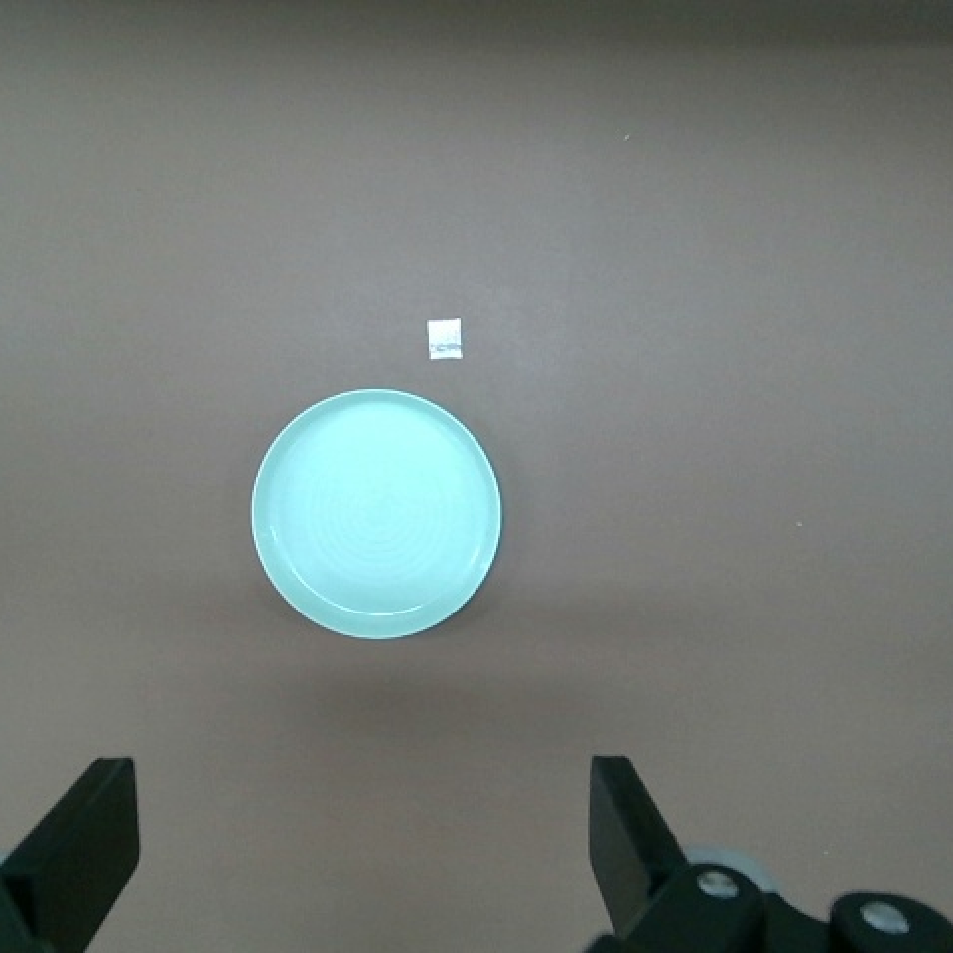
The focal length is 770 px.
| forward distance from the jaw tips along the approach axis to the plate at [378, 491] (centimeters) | 41.4 |
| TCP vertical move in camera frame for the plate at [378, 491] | up |
